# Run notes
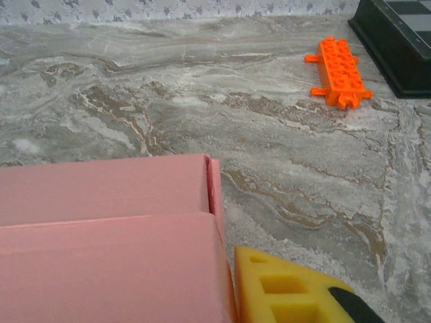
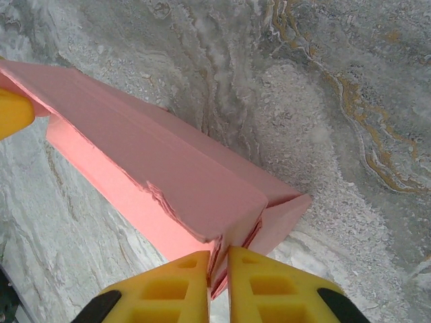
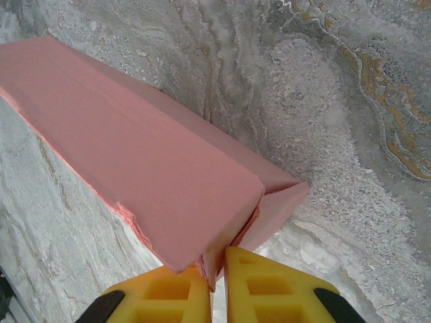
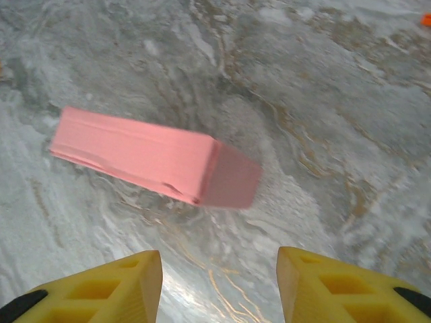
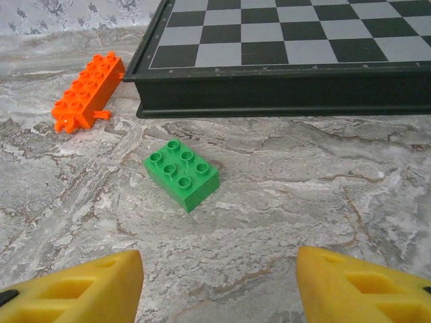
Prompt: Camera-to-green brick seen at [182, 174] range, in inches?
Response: about 7.2 in

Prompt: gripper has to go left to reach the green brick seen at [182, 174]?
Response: yes

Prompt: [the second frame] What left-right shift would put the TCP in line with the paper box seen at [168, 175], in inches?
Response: 0.7 in to the left

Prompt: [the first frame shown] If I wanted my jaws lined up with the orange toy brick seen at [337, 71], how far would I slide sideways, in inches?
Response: 4.8 in to the right

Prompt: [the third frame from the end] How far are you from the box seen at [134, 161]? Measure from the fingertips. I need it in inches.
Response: about 1.8 in

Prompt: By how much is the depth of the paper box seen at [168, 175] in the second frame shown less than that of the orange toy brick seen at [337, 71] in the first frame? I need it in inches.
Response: 6.6 in

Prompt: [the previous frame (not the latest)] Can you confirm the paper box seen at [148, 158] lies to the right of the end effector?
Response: no

